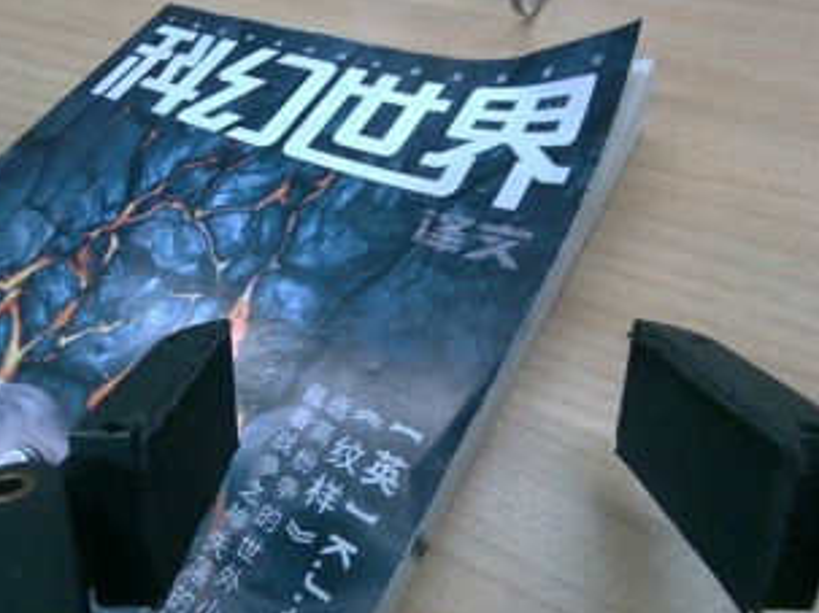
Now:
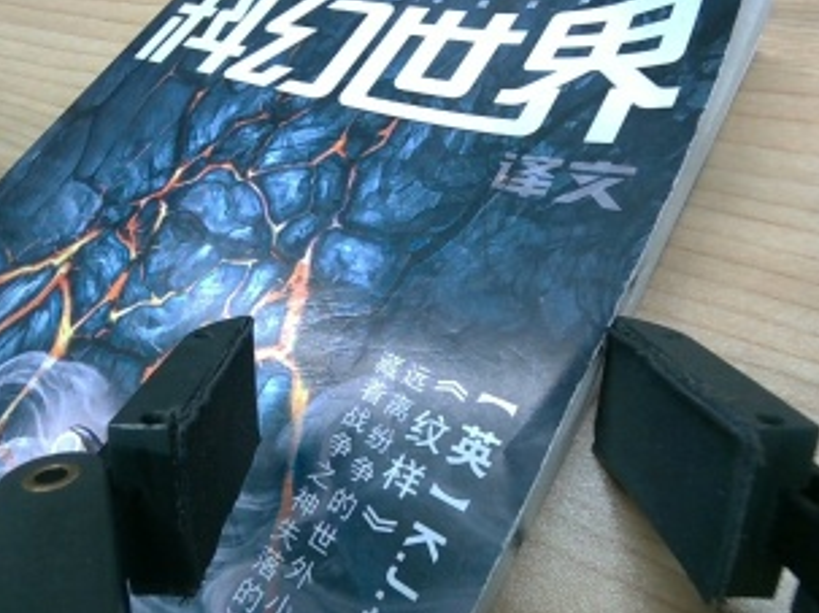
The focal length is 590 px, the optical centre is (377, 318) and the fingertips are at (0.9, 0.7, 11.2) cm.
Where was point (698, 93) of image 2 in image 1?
[583, 174]
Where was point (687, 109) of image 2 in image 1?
[575, 187]
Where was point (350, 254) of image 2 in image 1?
[286, 294]
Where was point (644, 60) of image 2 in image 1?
[545, 140]
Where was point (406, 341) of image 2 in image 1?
[331, 374]
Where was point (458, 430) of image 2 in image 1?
[372, 454]
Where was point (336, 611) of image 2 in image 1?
out of view
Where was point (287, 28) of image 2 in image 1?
[239, 77]
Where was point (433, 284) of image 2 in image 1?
[358, 324]
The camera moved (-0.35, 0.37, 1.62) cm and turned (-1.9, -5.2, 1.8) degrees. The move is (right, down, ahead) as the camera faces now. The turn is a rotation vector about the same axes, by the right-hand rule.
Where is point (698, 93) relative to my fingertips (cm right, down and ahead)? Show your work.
Match in image 1: (583, 174)
Lens distortion: small
With the camera's turn undone = (583, 174) rotated by (1.9, 5.2, -1.8) degrees = (642, 140)
Parallax in x = 642 - 698 = -56 px
Pixels from centre = 642 - 377 = 265 px
Depth = (focal length * move right - pixels from centre * move ahead) / parallax = (590 * (-0.35) - 265 * 1.62) / (-56) = (-206.5 - 429.3) / (-56) = -635.8 / (-56) = 11.4 cm
Right of the camera = (x - centre x) * depth / focal length = (698 - 377) * 11.4 / 590 = 6.2 cm
Down from the camera = (y - centre y) * depth / focal length = (93 - 318) * 11.4 / 590 = -4.3 cm
Offset = (right, down, depth) - fingertips = (6.2, -4.3, 11.4) - (0.9, 0.7, 11.2) = (5.3, -5.0, 0.2) cm
Would closing now pinch that exact spot? no
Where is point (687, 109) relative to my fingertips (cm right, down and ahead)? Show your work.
Match in image 1: (575, 187)
Lens distortion: small
With the camera's turn undone = (575, 187) rotated by (1.9, 5.2, -1.8) degrees = (634, 154)
Parallax in x = 634 - 687 = -53 px
Pixels from centre = 634 - 377 = 257 px
Depth = (focal length * move right - pixels from centre * move ahead) / parallax = (590 * (-0.35) - 257 * 1.62) / (-53) = (-206.5 - 416.34) / (-53) = -622.84 / (-53) = 11.8 cm
Right of the camera = (x - centre x) * depth / focal length = (687 - 377) * 11.8 / 590 = 6.2 cm
Down from the camera = (y - centre y) * depth / focal length = (109 - 318) * 11.8 / 590 = -4.2 cm
Offset = (right, down, depth) - fingertips = (6.2, -4.2, 11.8) - (0.9, 0.7, 11.2) = (5.3, -4.9, 0.6) cm
Would closing now pinch that exact spot? no
